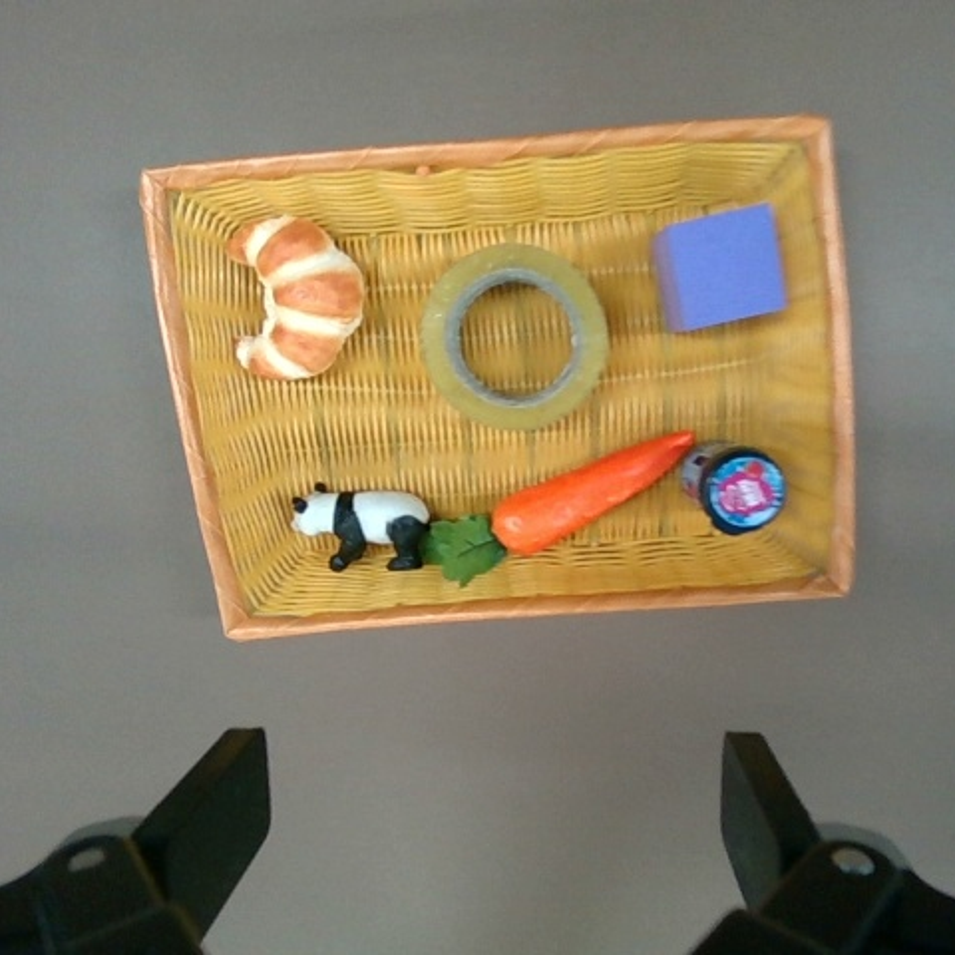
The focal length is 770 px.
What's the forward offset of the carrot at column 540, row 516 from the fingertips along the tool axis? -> ~33.2 cm
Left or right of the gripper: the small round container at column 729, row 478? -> right
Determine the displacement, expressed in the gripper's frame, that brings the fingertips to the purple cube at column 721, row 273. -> right: 11.2 cm, up: 15.9 cm, forward: 29.3 cm
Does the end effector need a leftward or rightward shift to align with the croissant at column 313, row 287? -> left
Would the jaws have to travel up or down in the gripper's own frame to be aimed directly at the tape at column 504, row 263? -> up
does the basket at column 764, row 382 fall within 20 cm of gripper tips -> no
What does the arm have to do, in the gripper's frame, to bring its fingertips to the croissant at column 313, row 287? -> left: 12.7 cm, up: 15.4 cm, forward: 30.6 cm
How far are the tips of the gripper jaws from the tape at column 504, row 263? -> ~34.9 cm
